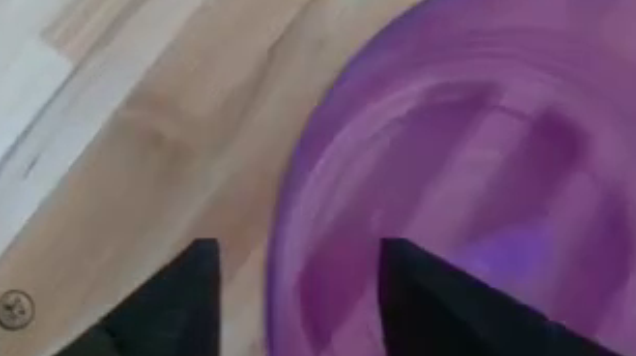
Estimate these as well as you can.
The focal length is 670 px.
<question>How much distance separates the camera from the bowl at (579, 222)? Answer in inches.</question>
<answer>Roughly 6.3 inches from the viewpoint.</answer>
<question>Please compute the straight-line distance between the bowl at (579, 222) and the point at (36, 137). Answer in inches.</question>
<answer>roughly 9.0 inches</answer>
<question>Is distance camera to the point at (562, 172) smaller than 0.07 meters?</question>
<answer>No</answer>
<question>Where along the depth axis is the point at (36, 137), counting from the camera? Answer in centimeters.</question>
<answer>Roughly 29.0 centimeters from the viewpoint.</answer>
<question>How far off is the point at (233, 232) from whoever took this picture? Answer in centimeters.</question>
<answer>Somewhere near 14.5 centimeters.</answer>
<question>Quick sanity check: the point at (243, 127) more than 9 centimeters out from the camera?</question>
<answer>Yes</answer>
